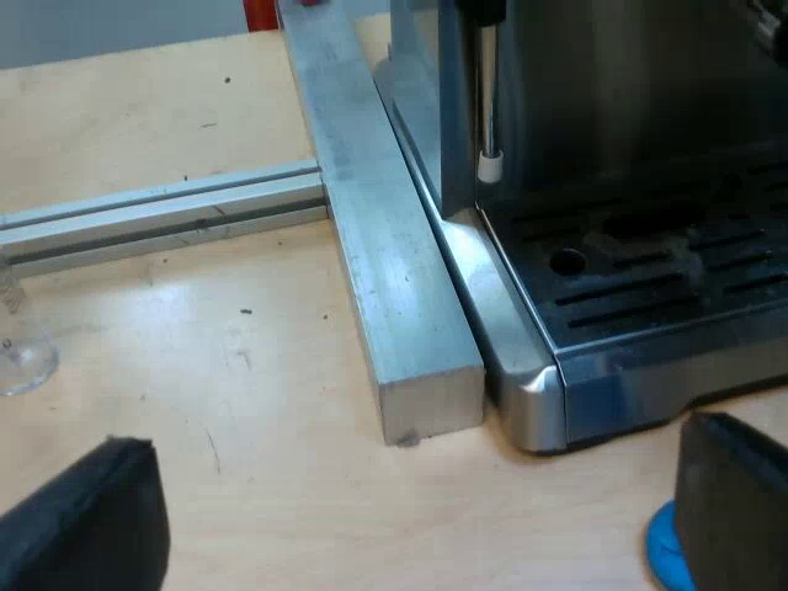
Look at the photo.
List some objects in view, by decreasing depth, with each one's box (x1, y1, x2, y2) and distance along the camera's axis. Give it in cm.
silver metal bar: [0, 159, 319, 230]; 49.1 cm
silver metal bar: [14, 206, 328, 278]; 48.6 cm
silver metal bar: [0, 172, 325, 272]; 47.2 cm
silver espresso machine: [376, 0, 788, 453]; 42.0 cm
clear glass: [0, 256, 59, 396]; 41.1 cm
silver metal bar: [279, 0, 484, 444]; 34.7 cm
silver metal bar: [479, 25, 499, 159]; 34.0 cm
blue round object: [645, 501, 696, 591]; 31.8 cm

